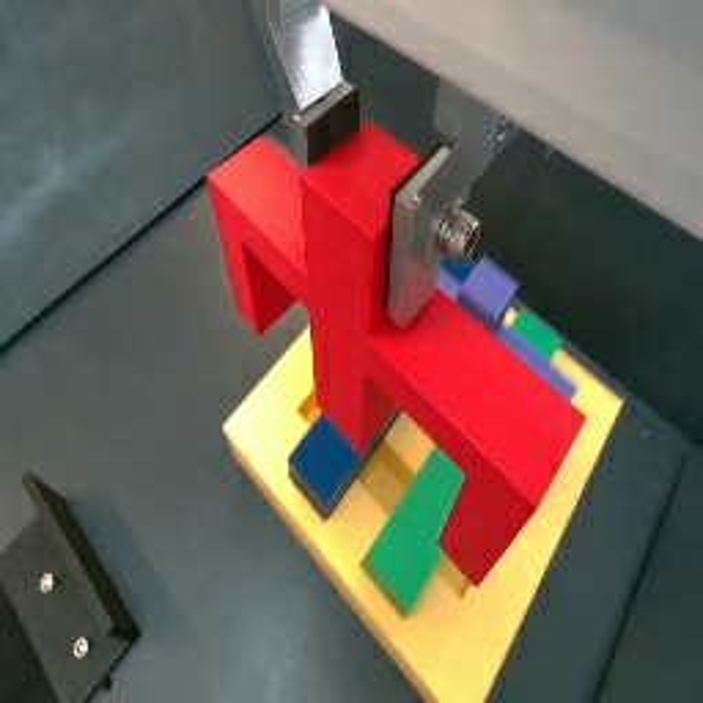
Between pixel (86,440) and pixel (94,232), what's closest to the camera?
pixel (86,440)
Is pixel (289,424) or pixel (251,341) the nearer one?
pixel (289,424)
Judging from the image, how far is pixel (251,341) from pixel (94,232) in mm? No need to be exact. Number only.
196
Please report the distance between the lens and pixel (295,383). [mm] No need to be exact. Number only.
350
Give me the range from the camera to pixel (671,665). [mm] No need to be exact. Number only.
290
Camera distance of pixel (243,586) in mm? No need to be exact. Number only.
339
